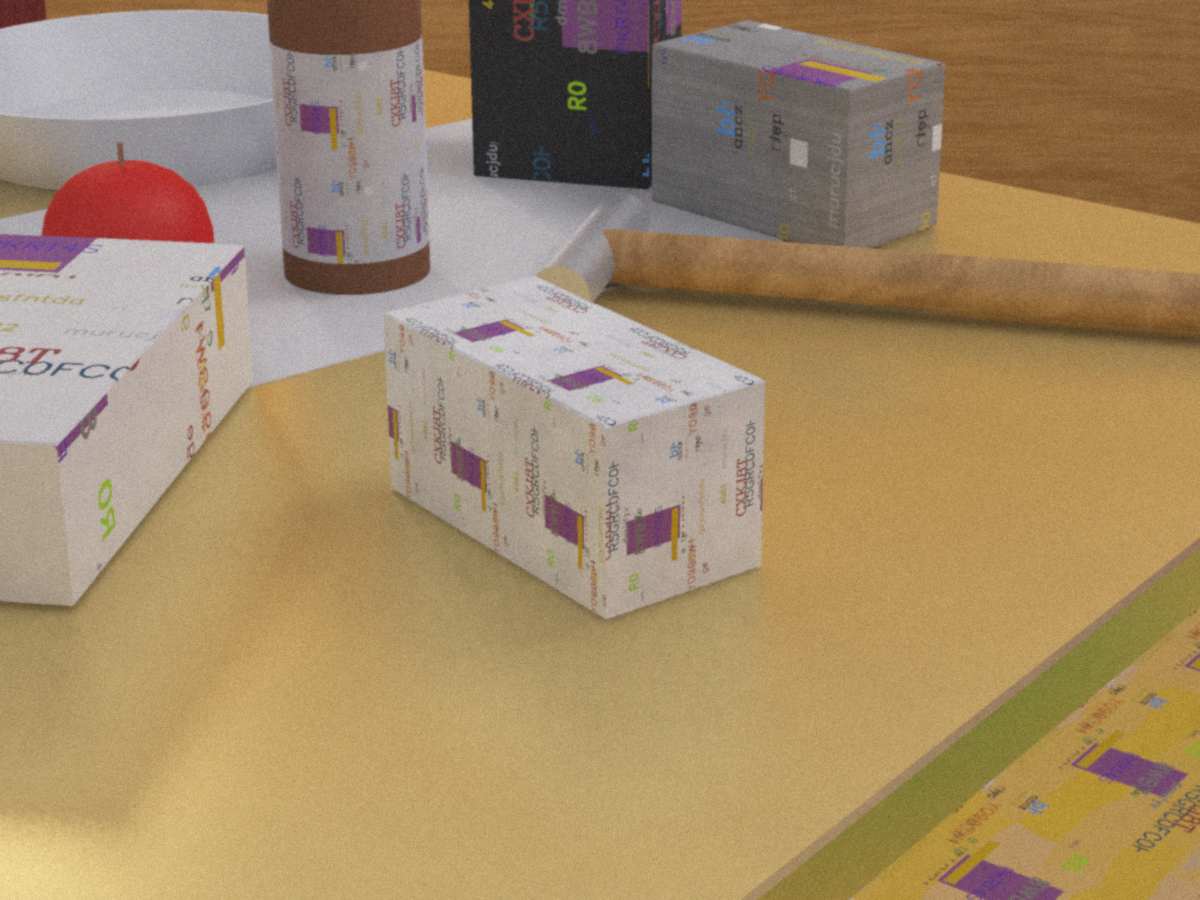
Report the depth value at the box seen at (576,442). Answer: Along the camera's viewing axis, the box seen at (576,442) is 77.6 cm out.
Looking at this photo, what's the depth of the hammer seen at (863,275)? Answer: The range from the camera to the hammer seen at (863,275) is 104.8 cm.
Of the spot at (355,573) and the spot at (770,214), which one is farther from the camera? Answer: Of the spot at (770,214) and the spot at (355,573), the more distant from the viewpoint is the spot at (770,214).
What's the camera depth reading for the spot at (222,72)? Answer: Measured from the camera, the spot at (222,72) is 139.7 cm away.
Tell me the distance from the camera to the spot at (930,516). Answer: The distance from the camera to the spot at (930,516) is 86.1 cm.
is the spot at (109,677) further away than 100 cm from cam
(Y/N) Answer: N
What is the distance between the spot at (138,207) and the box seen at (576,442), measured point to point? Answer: The spot at (138,207) and the box seen at (576,442) sit about 31.9 cm from each other.
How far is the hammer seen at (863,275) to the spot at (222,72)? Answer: As the crow flies, the hammer seen at (863,275) to the spot at (222,72) is 50.5 cm.
